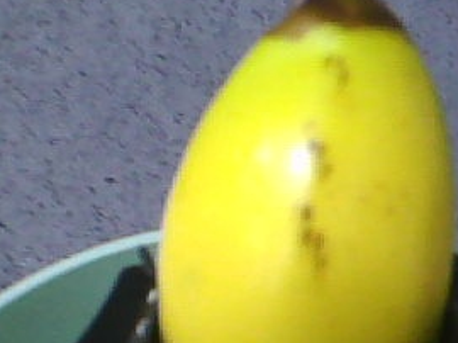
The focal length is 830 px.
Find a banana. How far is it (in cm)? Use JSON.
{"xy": [311, 214], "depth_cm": 8.5}
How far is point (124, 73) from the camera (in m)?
0.388
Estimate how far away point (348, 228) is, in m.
0.085
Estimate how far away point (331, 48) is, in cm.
9.3
